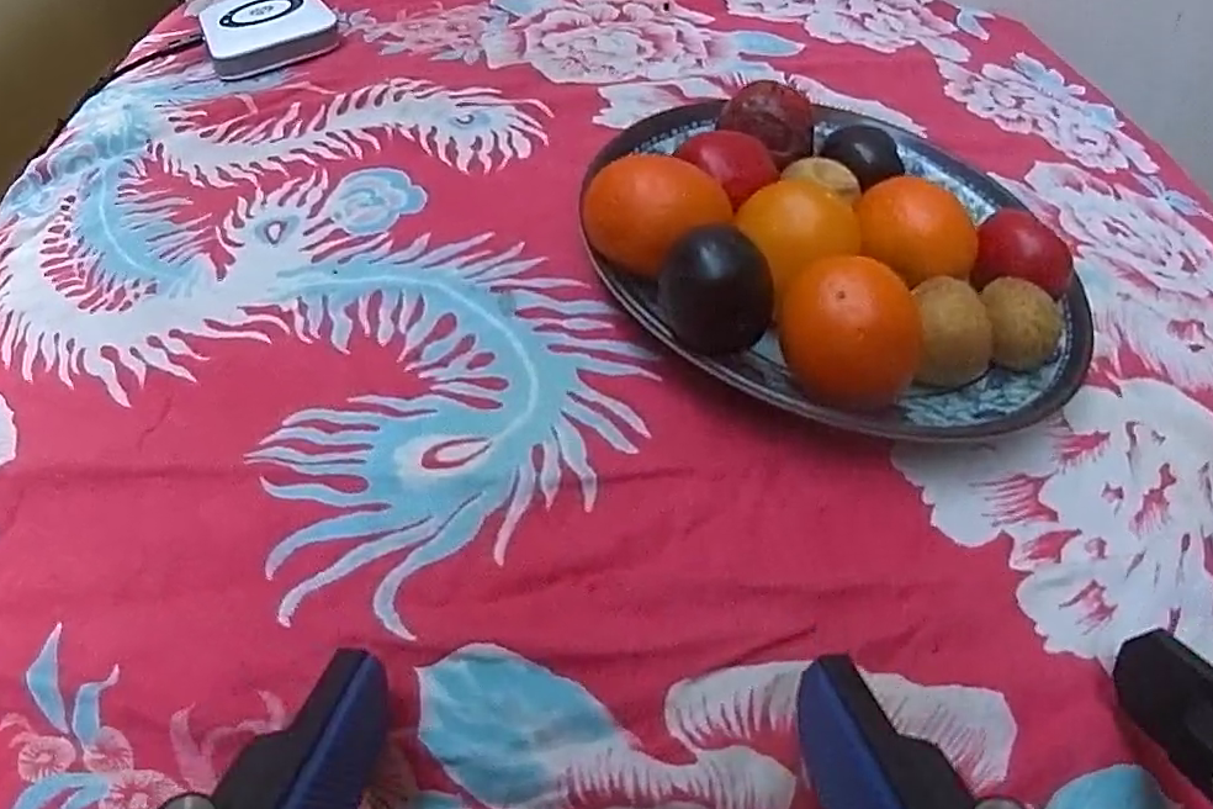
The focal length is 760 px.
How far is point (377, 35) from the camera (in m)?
0.30
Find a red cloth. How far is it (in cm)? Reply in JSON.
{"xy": [281, 368], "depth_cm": 17.1}
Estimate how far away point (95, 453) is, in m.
0.15
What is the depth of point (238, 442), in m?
0.16
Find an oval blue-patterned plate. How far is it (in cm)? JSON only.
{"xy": [1000, 401], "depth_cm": 16.3}
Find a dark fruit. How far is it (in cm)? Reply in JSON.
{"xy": [713, 273], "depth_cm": 14.2}
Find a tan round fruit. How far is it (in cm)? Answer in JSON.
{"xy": [952, 306], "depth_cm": 15.5}
